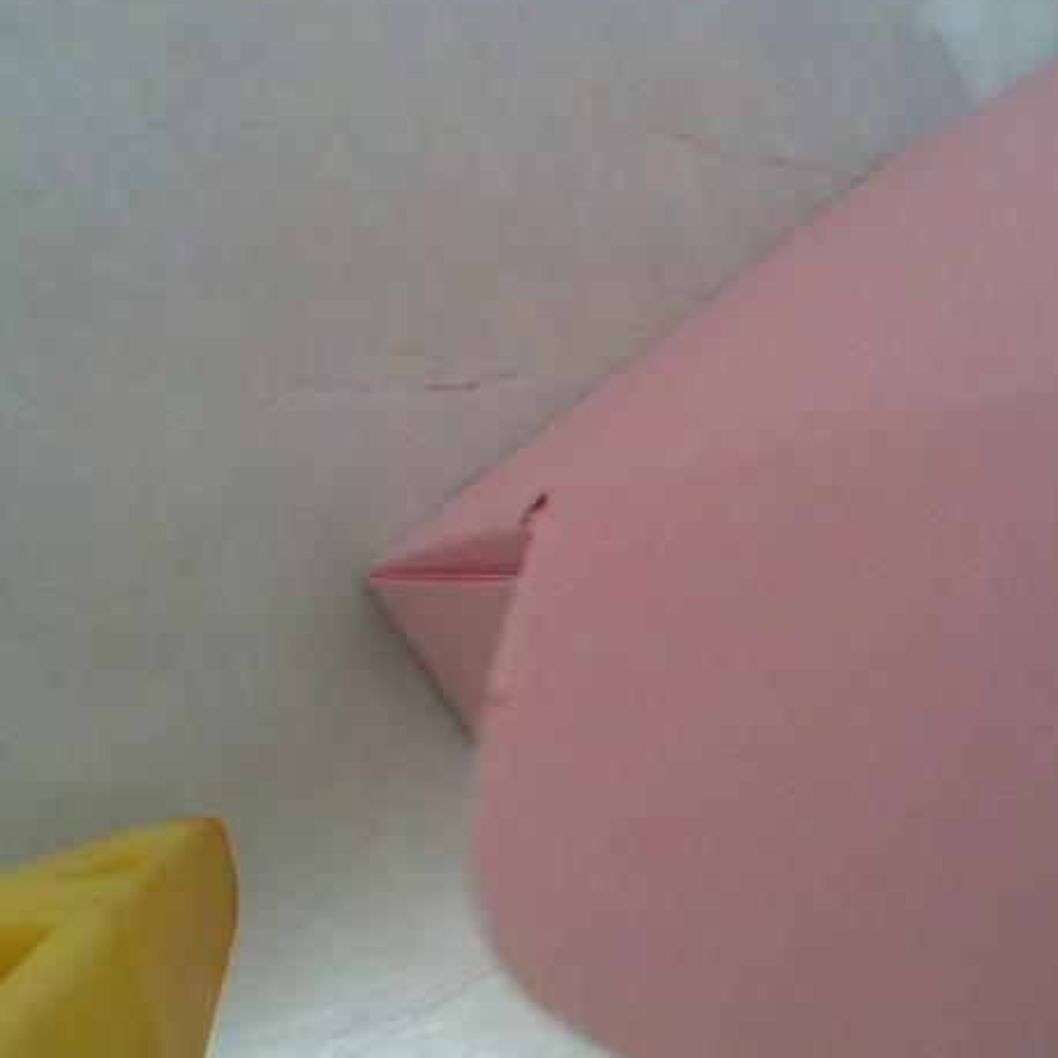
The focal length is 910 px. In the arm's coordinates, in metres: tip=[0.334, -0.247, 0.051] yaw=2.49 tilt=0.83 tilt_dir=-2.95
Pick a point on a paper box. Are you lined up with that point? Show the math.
Paper box: pixel (883, 638)
Spot straight below the gripper: (394, 823)
Gap right in the image ≈ 0.002 m
Gap up in the image ≈ 0.023 m
Image right, in the arm's axes = (cos(yaw), sin(yaw)) = (cos(2.49), sin(2.49)) = (-0.795, 0.606)
Image up, in the arm's axes = (-sin(yaw), cos(yaw)) = (-0.606, -0.795)
Move = gap right · image right + gap up · image up = 0.002 · (-0.795, 0.606) + 0.023 · (-0.606, -0.795) = (-0.016, -0.017) m
Target = tip + move = (0.334, -0.247) + (-0.016, -0.017) = (0.318, -0.264) m
Length of the move = √((-0.016)² + (-0.017)²) = 0.023 m
Lined up (within 0.02 m)? 0.023 ≥ 0.02, so no
